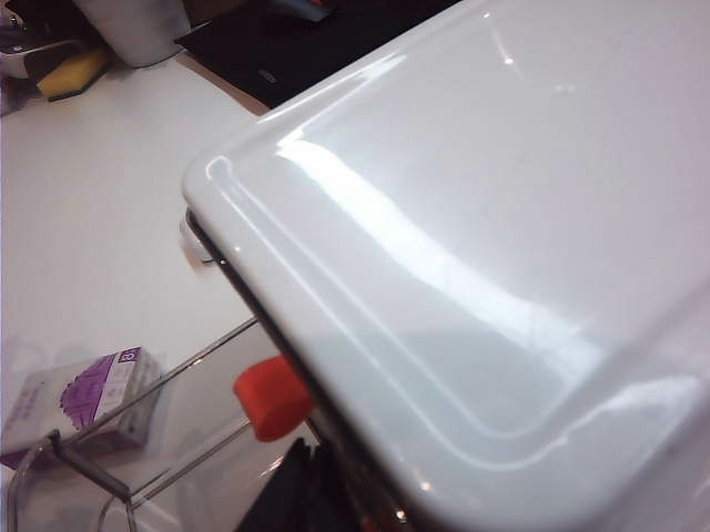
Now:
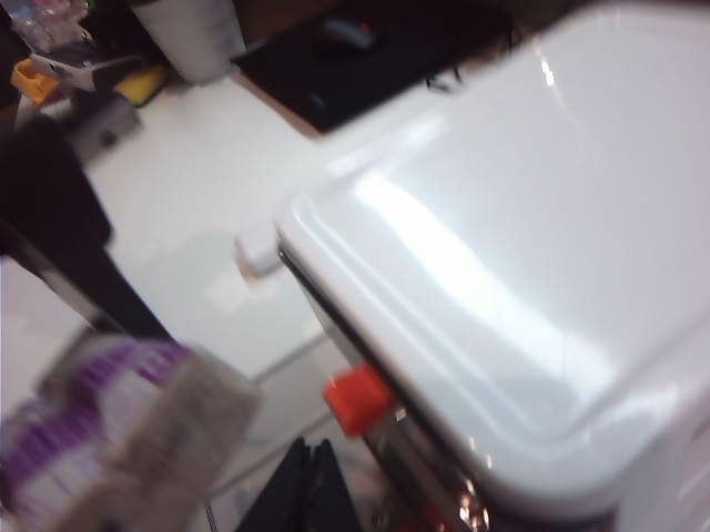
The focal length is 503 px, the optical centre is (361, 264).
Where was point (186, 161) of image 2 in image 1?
[127, 147]
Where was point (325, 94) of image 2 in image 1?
[274, 70]
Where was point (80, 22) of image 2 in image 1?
[9, 5]
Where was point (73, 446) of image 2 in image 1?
out of view
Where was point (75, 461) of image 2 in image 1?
out of view
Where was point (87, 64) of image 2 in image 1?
[17, 50]
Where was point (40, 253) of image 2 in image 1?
out of view
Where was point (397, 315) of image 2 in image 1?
[319, 291]
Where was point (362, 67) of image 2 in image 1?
[312, 41]
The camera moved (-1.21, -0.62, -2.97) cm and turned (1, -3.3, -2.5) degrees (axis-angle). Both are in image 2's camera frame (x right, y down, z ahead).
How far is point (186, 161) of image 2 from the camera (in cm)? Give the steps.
Match in image 1: (127, 147)
Lens distortion: small
Without the rotation = (127, 147) rotated by (-1, 3.3, 2.5) degrees = (167, 150)
Parallax in x = 167 − 186 = -19 px
Pixels from centre = 167 − 361 = -194 px
Depth = (focal length × move right − pixels from centre × move ahead) ÷ parallax = (503 × (-1.21) − (-194) × (-2.97)) ÷ (-19) = (-608.63 − 576.18) ÷ (-19) = -1184.81 ÷ (-19) = 62.4 cm
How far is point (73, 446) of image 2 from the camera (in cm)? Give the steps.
Match in image 1: out of view, so can't triangulate
Depth ≈ 11.6 cm
